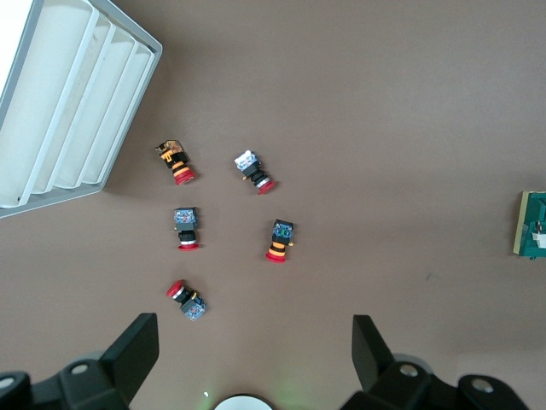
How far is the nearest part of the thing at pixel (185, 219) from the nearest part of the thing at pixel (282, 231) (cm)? 13 cm
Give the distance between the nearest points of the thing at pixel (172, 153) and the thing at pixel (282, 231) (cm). 17 cm
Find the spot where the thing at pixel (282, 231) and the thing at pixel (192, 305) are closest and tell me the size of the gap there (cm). 16 cm
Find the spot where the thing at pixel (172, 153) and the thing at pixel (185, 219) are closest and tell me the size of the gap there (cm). 4 cm
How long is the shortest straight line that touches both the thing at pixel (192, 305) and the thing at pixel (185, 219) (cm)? 7 cm
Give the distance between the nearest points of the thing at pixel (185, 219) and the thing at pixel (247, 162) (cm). 11 cm
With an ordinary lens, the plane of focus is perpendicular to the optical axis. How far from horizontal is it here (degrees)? 11°
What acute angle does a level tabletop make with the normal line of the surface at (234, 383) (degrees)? 90°
